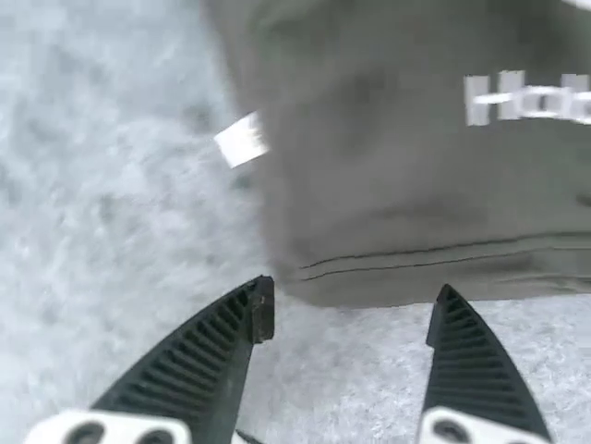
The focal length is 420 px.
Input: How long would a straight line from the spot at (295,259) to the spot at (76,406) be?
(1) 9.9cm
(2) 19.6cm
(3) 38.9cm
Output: 2
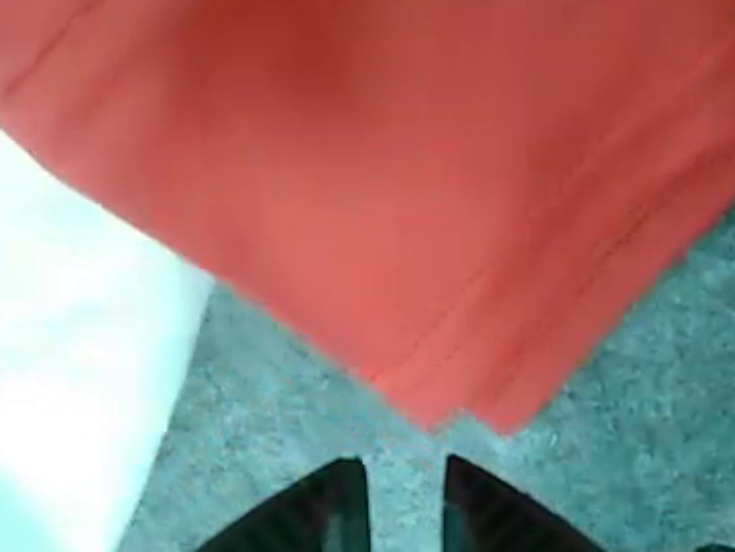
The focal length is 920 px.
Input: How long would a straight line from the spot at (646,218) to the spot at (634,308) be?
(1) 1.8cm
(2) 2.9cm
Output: 2
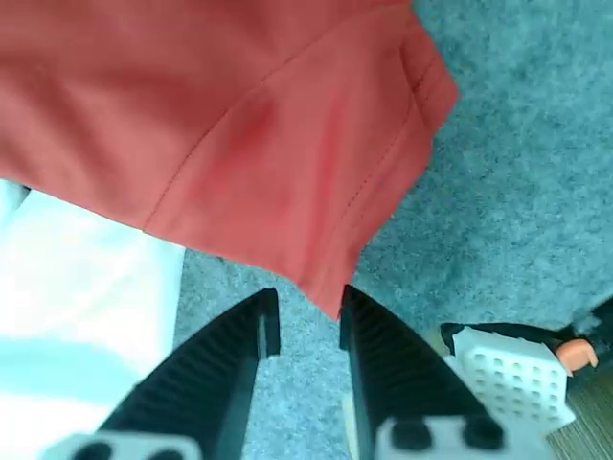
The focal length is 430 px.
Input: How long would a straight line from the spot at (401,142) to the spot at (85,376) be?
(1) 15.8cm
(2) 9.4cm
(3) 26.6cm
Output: 1
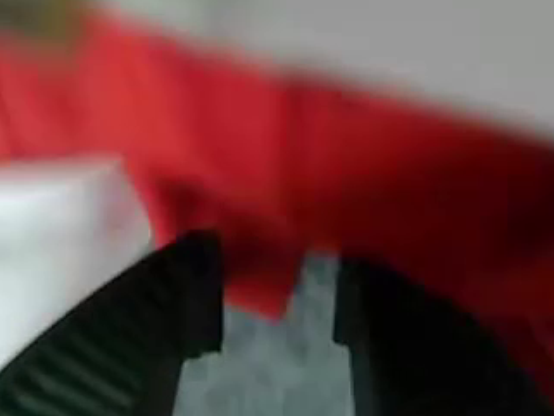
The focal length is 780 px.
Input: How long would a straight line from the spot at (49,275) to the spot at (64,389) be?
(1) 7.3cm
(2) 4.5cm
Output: 2
